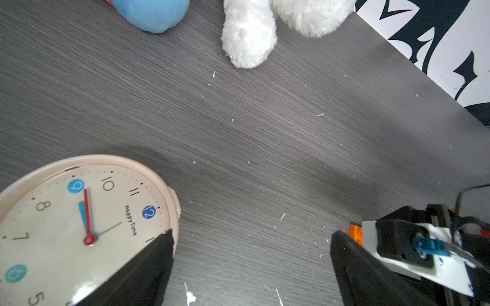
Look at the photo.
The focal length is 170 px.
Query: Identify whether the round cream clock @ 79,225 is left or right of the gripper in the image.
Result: left
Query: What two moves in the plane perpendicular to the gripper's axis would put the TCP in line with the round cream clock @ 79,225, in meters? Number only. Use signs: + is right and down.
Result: -0.133, 0.024
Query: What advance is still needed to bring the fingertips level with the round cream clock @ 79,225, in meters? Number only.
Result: 0.032
